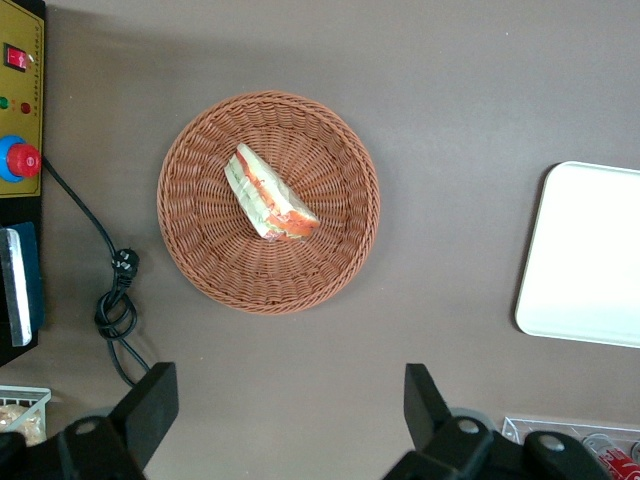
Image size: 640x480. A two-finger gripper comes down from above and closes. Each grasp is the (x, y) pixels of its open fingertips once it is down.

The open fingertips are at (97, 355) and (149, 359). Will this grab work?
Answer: No

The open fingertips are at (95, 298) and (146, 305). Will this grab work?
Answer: Yes

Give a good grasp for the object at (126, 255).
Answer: [[93, 308], [144, 308]]

